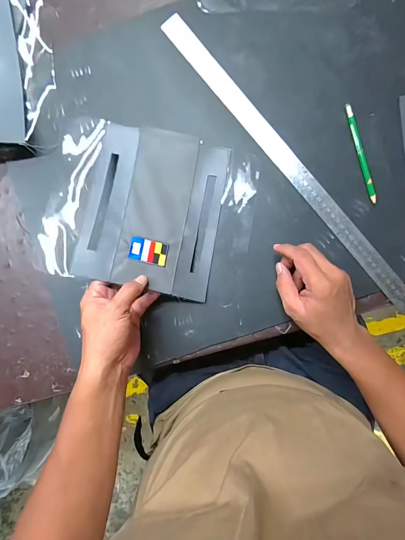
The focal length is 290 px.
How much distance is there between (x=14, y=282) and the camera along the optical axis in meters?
0.449

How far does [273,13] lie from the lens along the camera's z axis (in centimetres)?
43.9

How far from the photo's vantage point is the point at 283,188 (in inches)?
16.18

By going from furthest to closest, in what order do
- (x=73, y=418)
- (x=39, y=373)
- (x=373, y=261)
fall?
(x=39, y=373), (x=373, y=261), (x=73, y=418)

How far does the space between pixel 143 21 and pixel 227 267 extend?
37.0 centimetres

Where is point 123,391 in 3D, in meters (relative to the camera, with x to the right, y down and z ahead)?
(-0.097, 0.151, 0.351)

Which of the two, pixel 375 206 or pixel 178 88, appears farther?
pixel 178 88

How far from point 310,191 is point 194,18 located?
0.295m

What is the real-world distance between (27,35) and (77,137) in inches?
6.23

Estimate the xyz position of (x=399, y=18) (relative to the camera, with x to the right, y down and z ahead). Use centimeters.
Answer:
(27.3, -34.2, 41.7)

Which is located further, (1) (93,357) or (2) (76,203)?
(2) (76,203)

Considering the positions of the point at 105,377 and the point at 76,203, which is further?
the point at 76,203

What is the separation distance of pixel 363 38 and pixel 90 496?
2.210 ft

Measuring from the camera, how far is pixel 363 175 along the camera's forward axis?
399 mm

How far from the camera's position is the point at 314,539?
0.628ft

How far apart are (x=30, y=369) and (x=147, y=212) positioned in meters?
0.293

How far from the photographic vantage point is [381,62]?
1.341 ft

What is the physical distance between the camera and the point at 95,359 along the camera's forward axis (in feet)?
1.055

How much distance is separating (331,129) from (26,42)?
0.448 meters

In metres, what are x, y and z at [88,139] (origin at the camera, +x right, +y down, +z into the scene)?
(-0.160, -0.183, 0.445)

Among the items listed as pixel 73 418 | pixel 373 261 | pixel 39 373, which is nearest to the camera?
pixel 73 418

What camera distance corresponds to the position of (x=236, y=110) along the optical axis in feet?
1.403

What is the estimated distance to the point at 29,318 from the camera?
0.440 meters
